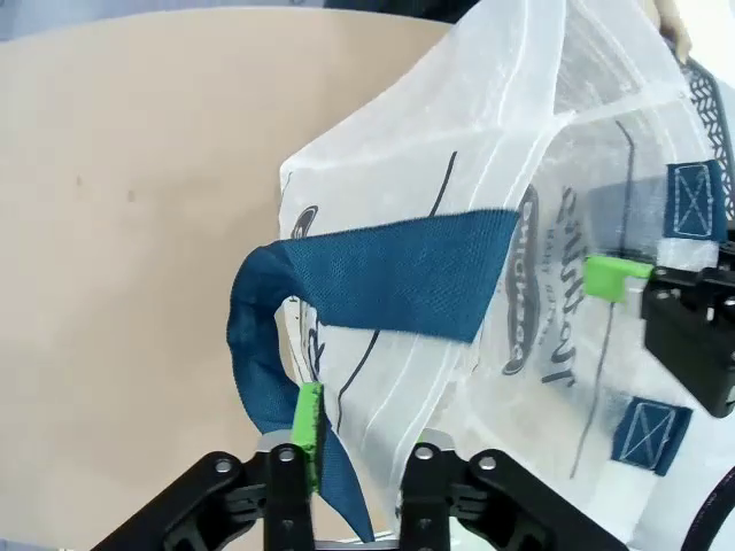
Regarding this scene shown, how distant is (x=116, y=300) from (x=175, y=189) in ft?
0.38

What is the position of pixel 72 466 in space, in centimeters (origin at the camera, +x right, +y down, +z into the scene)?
(-29.6, 18.9, 33.0)

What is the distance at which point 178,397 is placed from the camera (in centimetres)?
36.5

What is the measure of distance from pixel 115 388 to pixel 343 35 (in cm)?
42.8

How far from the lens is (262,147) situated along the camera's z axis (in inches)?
14.64

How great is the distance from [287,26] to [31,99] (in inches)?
10.90

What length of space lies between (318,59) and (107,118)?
219 millimetres

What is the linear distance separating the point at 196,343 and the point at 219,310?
0.127 ft

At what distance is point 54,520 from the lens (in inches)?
12.60

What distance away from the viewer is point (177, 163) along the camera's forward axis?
352 mm

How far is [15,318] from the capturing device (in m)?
0.31

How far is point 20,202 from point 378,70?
391 millimetres

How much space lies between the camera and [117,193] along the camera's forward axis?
33.7 cm

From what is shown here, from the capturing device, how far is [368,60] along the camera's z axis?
15.66 inches

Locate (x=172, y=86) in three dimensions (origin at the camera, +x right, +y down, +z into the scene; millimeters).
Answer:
(-178, -190, 341)

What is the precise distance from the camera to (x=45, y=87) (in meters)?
0.30

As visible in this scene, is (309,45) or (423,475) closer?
(423,475)

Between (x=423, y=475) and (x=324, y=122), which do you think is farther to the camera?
(x=324, y=122)

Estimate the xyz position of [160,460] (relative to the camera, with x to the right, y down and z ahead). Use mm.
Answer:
(-200, 178, 361)

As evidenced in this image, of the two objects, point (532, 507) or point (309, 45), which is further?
point (309, 45)

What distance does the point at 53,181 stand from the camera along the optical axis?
0.31 m
